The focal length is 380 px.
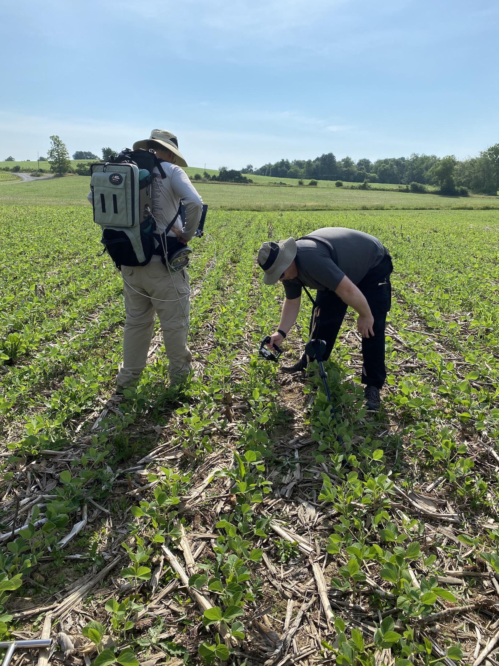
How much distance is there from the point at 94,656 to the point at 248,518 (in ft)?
3.50

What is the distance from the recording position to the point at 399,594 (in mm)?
2125

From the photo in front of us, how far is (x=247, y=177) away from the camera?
244ft

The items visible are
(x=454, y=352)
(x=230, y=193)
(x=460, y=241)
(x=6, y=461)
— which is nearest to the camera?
(x=6, y=461)

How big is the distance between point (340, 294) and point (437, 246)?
1247 cm

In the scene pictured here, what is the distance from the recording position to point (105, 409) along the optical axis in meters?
3.96

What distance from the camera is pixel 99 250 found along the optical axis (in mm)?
12047

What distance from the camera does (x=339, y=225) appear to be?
19.6 m

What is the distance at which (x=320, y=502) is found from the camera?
291 cm

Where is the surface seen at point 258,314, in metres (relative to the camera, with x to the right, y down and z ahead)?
(0.15, -0.32, 6.37)

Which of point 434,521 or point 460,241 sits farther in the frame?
point 460,241

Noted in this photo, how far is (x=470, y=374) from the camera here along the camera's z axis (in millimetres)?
3988

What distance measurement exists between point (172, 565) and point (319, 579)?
0.90 metres

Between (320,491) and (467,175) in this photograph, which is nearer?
(320,491)

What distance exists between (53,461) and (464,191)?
277 feet

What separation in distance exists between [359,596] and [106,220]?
3.32 meters

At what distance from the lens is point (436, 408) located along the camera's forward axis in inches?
156

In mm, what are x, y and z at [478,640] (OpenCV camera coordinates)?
(1178, 1584, 1973)

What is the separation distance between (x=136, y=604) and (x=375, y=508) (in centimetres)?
168

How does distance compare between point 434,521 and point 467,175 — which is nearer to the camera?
point 434,521

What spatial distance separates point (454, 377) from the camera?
434 cm

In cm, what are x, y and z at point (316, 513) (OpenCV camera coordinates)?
(49, 132, 280)

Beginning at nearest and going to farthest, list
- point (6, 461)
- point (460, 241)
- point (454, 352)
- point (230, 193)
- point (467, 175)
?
point (6, 461), point (454, 352), point (460, 241), point (230, 193), point (467, 175)
